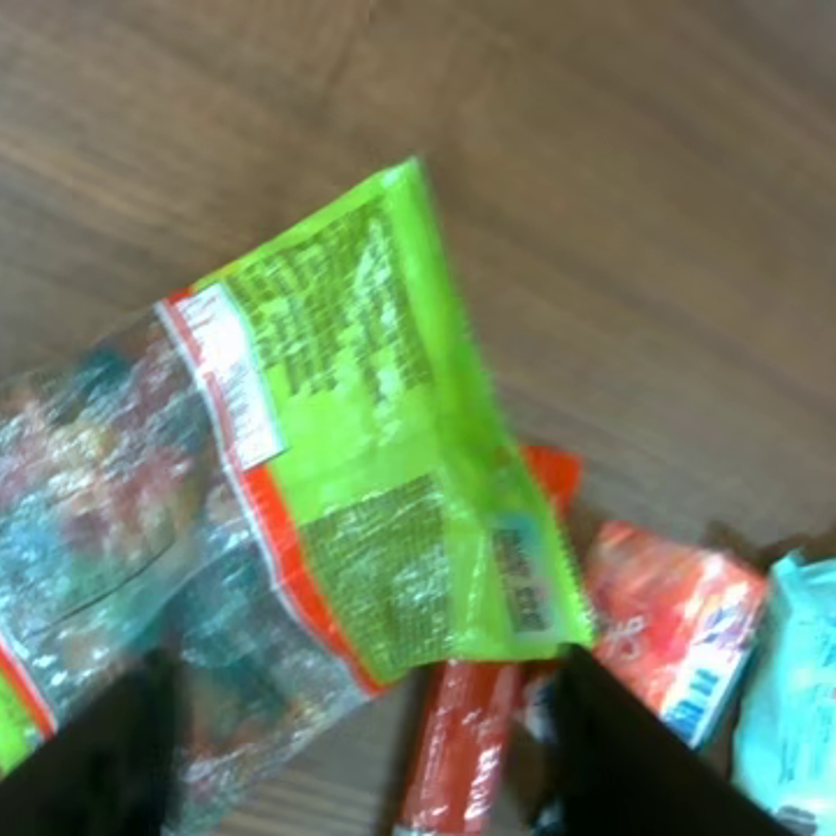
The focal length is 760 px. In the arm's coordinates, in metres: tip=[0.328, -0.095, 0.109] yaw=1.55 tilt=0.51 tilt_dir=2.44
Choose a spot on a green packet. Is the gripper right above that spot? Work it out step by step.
Green packet: pixel (242, 488)
Where the gripper would land: (233, 527)
Gap right in the picture ≈ 0.002 m
Gap up in the picture ≈ 0.010 m
Picture right, in the arm's axes = (cos(yaw), sin(yaw)) = (cos(1.55), sin(1.55)) = (0.021, 1.000)
Picture up, in the arm's axes = (-sin(yaw), cos(yaw)) = (-1.000, 0.021)
Move = gap right × picture right + gap up × picture up = 0.002 × (0.021, 1.000) + 0.010 × (-1.000, 0.021) = (-0.010, 0.002) m
Goal = tip + move = (0.328, -0.095) + (-0.010, 0.002) = (0.318, -0.093) m
Length of the move = √((-0.010)² + 0.002²) = 0.010 m
Lined up (within 0.02 m)? 0.010 < 0.02, so yes
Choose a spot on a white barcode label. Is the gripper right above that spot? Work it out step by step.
White barcode label: pixel (212, 314)
Where the gripper would land: (233, 527)
Gap right in the picture ≈ -0.006 m
Gap up in the picture ≈ 0.053 m
Picture right, in the arm's axes = (cos(yaw), sin(yaw)) = (cos(1.55), sin(1.55)) = (0.021, 1.000)
Picture up, in the arm's axes = (-sin(yaw), cos(yaw)) = (-1.000, 0.021)
Move = gap right × picture right + gap up × picture up = -0.006 × (0.021, 1.000) + 0.053 × (-1.000, 0.021) = (-0.053, -0.005) m
Goal = tip + move = (0.328, -0.095) + (-0.053, -0.005) = (0.275, -0.100) m
Length of the move = √((-0.053)² + (-0.005)²) = 0.053 m
Lined up (within 0.02 m)? 0.053 ≥ 0.02, so no
